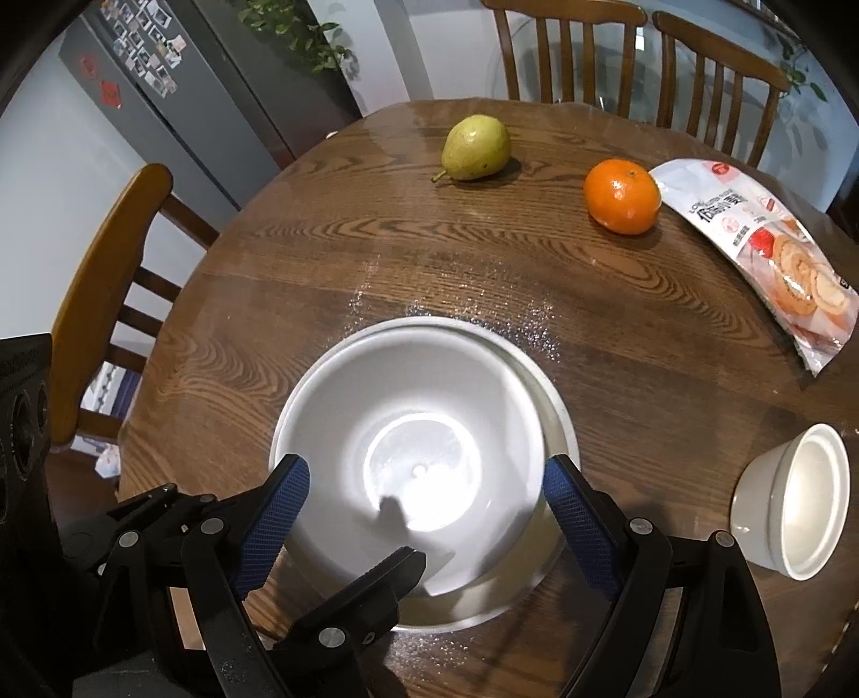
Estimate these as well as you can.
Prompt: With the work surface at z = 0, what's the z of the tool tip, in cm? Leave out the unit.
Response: 5.6

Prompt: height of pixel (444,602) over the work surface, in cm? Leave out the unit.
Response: 5.3

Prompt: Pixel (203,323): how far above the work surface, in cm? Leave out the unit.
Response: 0.0

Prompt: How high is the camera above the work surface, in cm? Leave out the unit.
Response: 18.6

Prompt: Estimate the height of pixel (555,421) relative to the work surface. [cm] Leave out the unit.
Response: 5.8

